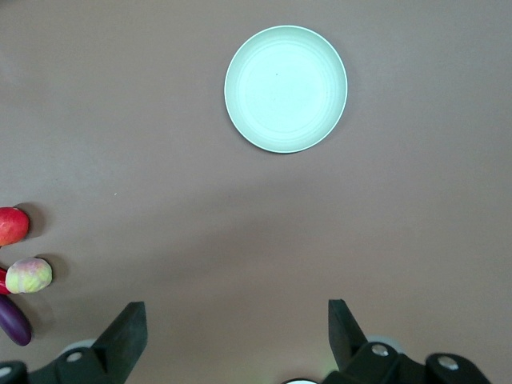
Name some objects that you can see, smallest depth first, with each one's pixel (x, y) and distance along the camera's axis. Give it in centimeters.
light green plate: [286, 90]; 58.0 cm
red apple: [14, 224]; 60.7 cm
green and pink fruit: [27, 274]; 61.2 cm

